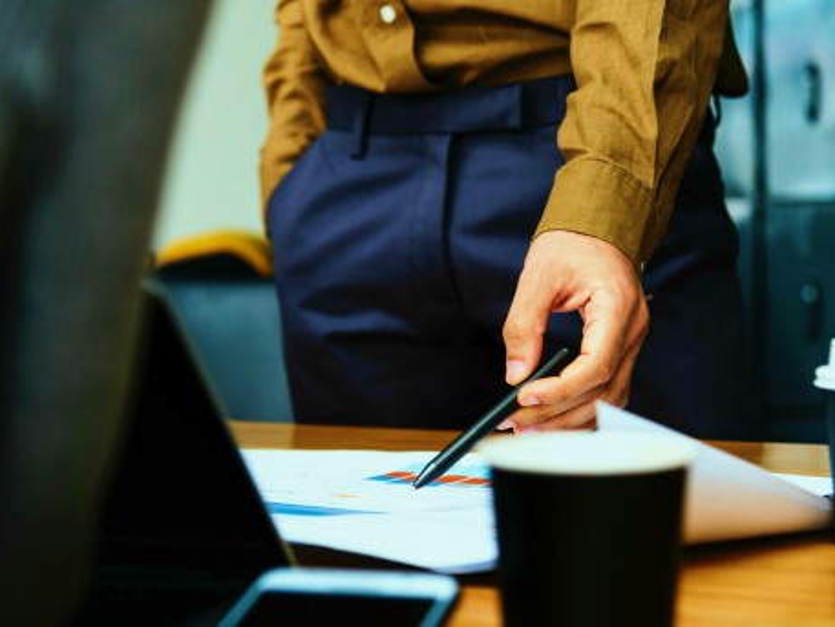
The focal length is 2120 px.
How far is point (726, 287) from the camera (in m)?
1.92
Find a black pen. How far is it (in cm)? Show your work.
Location: (481, 426)
Endpoints: (413, 487), (569, 351)
Size in the image = √((569 - 413)² + (487 - 351)²) = 207 px
Real size ≈ 13.0 cm
Depth = focal length × real size / size in the image = 2120 × 13.0 / 207 = 133.1 cm
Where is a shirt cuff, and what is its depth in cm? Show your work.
Location: (602, 207)
Endpoints: (554, 185), (655, 234)
Size in the image = √((655 - 554)² + (234 - 185)²) = 112 px
Real size ≈ 8.7 cm
Depth = focal length × real size / size in the image = 2120 × 8.7 / 112 = 164.7 cm
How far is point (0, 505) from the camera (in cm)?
76.9
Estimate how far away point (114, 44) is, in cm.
75.9
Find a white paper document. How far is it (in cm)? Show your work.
Location: (463, 503)
Endpoints: (271, 503), (824, 498)
Size in the image = √((824 - 271)² + (503 - 498)²) = 553 px
Real size ≈ 31.7 cm
Depth = focal length × real size / size in the image = 2120 × 31.7 / 553 = 121.5 cm
